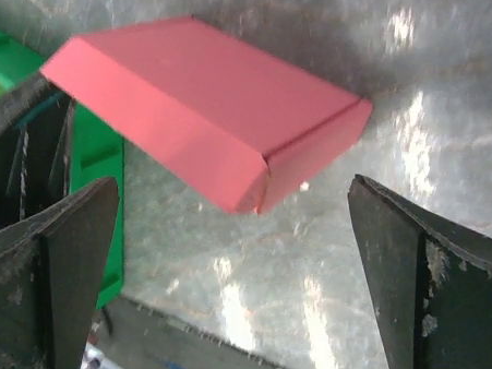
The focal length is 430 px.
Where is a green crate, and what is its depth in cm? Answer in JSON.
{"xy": [13, 58], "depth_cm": 38.2}
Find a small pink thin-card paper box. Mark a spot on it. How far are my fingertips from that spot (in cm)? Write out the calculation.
Where the fingertips would meet: pixel (231, 187), depth ≈ 14.9 cm
Small pink thin-card paper box: pixel (246, 126), depth ≈ 16.9 cm
Forward = object depth − fingertip depth = 16.9 − 14.9 = 2.0 cm
Right of the fingertips ≈ 0.5 cm
Down from the fingertips ≈ -2.2 cm
Total distance = √(forward² + right² + down²) = √(2.0² + 0.5² + (-2.2)²) = 3.0 cm
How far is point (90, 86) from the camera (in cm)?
19.3
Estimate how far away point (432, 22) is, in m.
0.18
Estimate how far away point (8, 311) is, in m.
0.08
